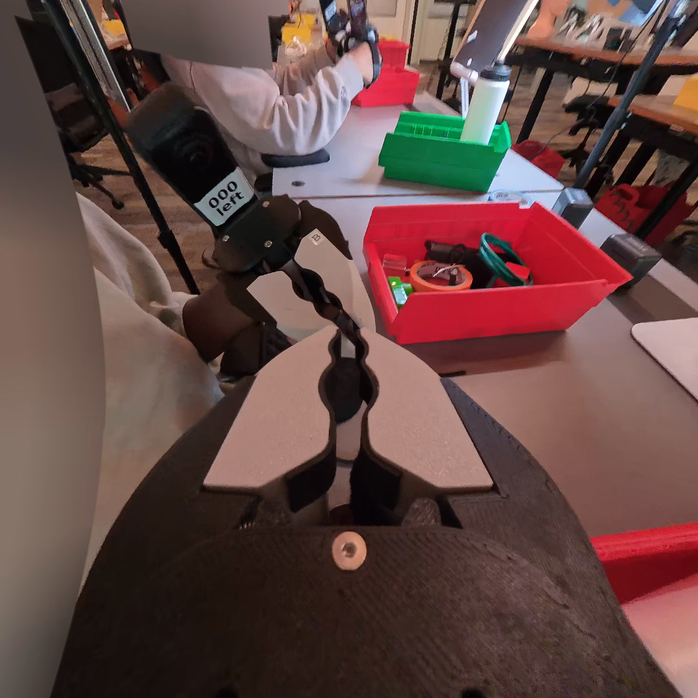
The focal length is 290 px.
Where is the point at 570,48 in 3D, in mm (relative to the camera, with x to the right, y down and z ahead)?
(1362, -1844, 1800)

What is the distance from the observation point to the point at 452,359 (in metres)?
0.40

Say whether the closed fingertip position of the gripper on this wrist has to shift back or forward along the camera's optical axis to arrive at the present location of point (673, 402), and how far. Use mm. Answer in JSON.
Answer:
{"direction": "forward", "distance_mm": 219}

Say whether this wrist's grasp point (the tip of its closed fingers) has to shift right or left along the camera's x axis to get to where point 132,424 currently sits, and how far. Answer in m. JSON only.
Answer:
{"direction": "left", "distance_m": 0.154}

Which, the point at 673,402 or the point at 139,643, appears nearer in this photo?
the point at 139,643

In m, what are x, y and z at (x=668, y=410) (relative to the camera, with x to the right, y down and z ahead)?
(0.389, 0.075, 0.357)

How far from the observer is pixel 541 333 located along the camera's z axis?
435 millimetres

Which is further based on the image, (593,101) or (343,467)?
(593,101)

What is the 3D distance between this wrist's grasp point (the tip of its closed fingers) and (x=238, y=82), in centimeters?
85.9

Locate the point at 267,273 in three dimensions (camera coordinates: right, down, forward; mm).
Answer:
(-58, -54, 209)

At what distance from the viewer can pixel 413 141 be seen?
0.68m

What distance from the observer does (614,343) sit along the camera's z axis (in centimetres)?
42.6

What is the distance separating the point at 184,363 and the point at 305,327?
164 mm

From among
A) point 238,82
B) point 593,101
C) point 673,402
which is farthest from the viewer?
point 593,101

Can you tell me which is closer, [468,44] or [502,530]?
[502,530]

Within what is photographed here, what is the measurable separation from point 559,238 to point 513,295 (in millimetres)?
193

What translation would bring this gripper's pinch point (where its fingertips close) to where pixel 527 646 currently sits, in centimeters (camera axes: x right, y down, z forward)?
(2.5, 4.9, -10.4)

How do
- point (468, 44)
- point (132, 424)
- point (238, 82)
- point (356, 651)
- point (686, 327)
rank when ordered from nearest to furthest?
point (356, 651)
point (132, 424)
point (686, 327)
point (238, 82)
point (468, 44)

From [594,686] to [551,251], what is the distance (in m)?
0.55

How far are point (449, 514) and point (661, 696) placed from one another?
0.03m

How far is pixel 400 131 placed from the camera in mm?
845

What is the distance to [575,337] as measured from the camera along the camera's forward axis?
0.43m

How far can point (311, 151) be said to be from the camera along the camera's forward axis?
2.638ft

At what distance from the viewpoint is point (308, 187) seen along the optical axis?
0.72m

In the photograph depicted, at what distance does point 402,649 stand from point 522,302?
0.39 m

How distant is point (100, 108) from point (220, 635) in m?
0.93

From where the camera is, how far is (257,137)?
74.9 centimetres
